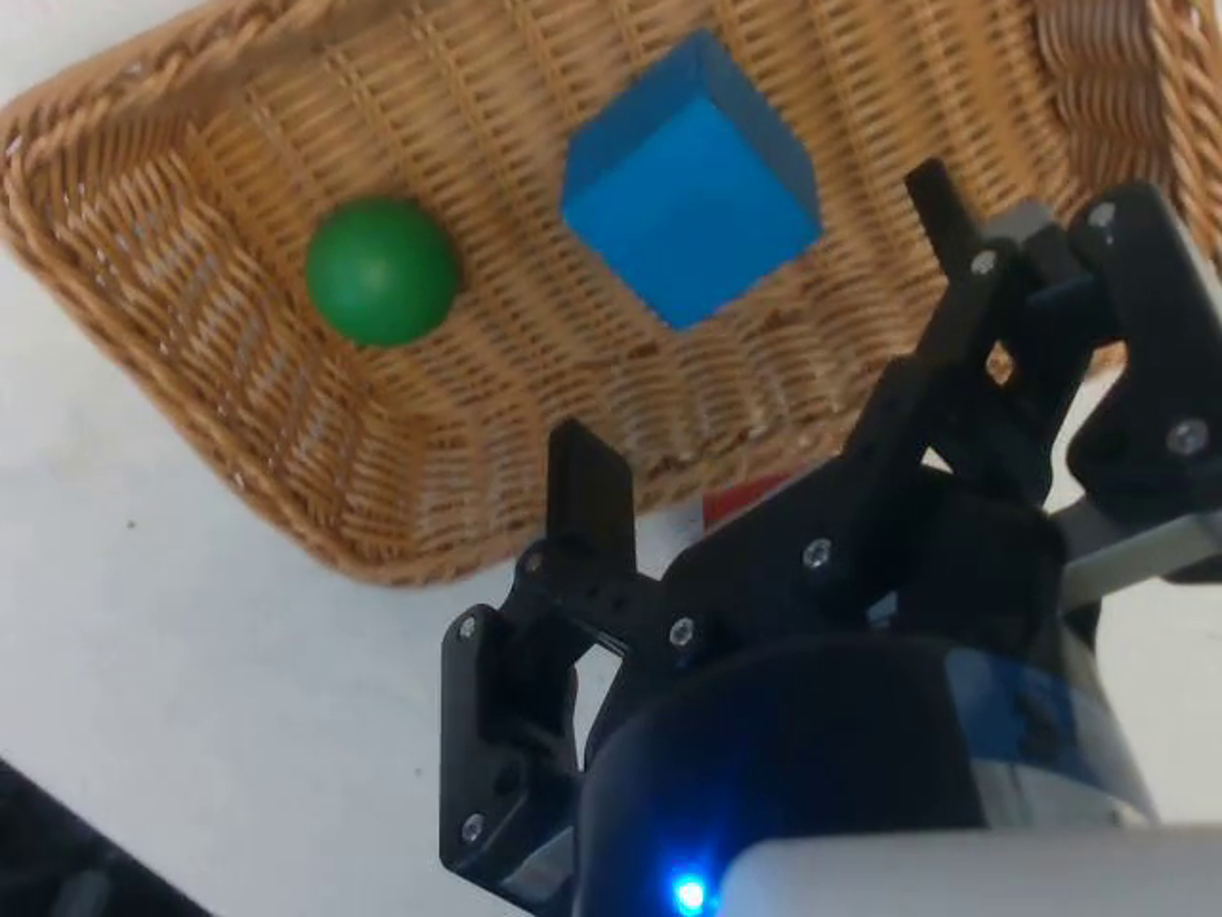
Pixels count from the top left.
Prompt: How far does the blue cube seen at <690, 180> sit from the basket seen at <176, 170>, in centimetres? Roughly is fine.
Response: 16 centimetres.

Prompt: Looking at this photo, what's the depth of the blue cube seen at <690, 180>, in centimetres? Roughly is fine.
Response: 29 centimetres.

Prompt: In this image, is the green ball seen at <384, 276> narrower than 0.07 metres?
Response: Yes.

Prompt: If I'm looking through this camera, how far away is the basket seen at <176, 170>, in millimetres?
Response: 346 millimetres.

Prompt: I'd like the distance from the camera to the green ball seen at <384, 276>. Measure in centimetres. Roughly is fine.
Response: 33 centimetres.

